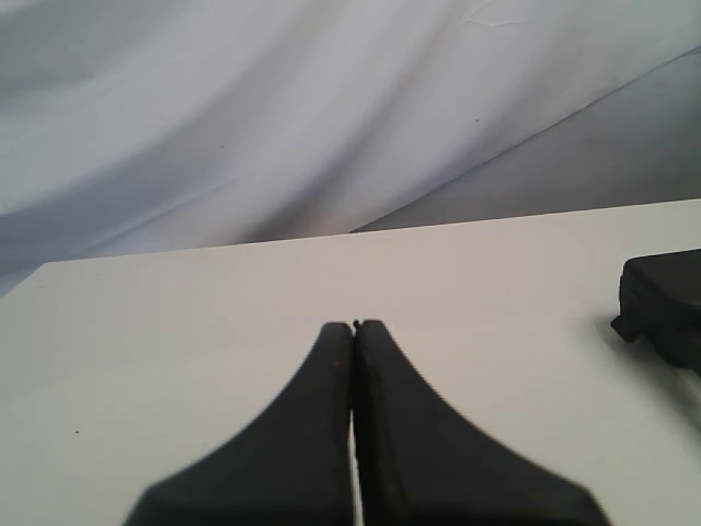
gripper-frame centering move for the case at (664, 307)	right 0.23 m, then down 0.12 m
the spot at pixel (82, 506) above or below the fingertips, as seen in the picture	below
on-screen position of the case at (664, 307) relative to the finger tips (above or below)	above
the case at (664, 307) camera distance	0.40 m
